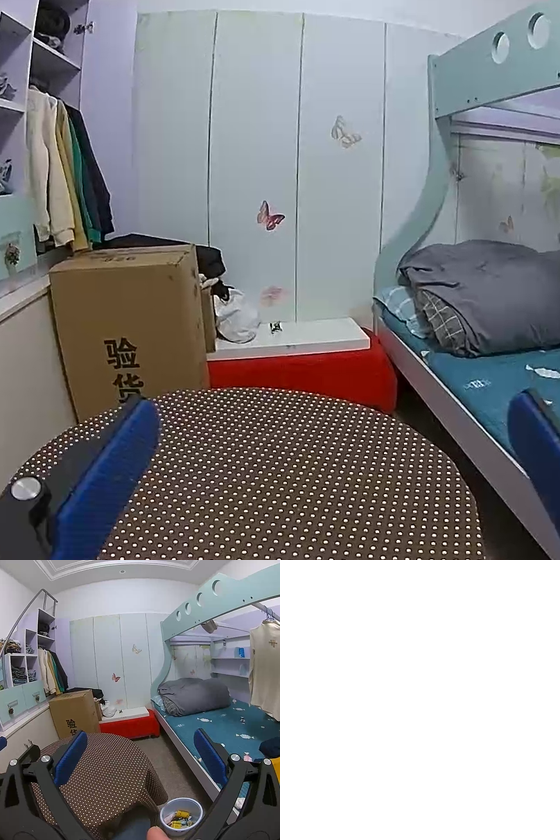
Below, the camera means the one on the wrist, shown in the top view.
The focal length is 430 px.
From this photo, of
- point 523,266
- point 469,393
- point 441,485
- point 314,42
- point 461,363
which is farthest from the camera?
point 314,42

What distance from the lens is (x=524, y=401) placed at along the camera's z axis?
9.4 centimetres

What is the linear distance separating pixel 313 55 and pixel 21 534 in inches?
79.34

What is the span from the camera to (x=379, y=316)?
76.79 inches

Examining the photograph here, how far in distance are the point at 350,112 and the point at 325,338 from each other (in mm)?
1018

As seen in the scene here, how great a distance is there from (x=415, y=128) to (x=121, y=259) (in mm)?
1427

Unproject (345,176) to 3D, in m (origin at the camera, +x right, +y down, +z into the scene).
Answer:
(0.290, -0.473, 1.888)

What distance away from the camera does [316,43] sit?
174.1cm

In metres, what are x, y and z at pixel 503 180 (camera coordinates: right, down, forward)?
(1.133, -0.516, 1.930)

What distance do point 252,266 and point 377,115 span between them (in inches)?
35.51

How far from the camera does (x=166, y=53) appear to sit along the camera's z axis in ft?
5.568

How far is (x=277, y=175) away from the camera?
186.7 centimetres

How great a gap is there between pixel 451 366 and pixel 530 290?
1.471ft

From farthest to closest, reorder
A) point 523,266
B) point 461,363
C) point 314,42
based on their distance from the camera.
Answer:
point 314,42 → point 523,266 → point 461,363

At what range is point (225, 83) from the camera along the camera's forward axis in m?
1.757

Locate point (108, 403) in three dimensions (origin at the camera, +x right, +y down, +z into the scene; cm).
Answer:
(-57.0, 40.0, 127.7)

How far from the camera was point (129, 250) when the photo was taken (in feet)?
4.743

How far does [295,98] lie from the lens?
1.795m

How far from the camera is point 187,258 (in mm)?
1339

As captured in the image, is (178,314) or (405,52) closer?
(178,314)

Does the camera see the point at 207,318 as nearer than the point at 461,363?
No

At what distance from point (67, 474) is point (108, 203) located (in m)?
1.710

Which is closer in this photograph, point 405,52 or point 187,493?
point 187,493
